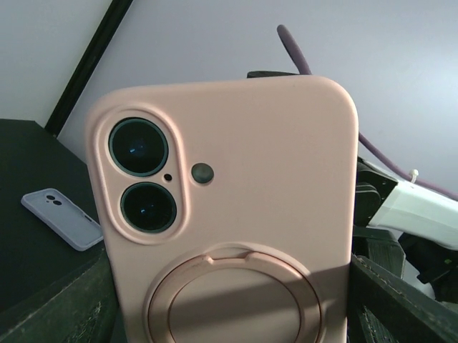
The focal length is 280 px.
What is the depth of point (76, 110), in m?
0.794
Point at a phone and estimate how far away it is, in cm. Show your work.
Pixel: (223, 181)
Edge pixels: (97, 209), (353, 209)
Apparent span = 353 − 97 = 256 px
Physical span ≈ 7.5 cm
Depth = focal length × physical span ÷ apparent span = 280 × 7.5 ÷ 256 = 8.2 cm
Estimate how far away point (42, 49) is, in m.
0.638
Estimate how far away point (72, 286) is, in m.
0.074
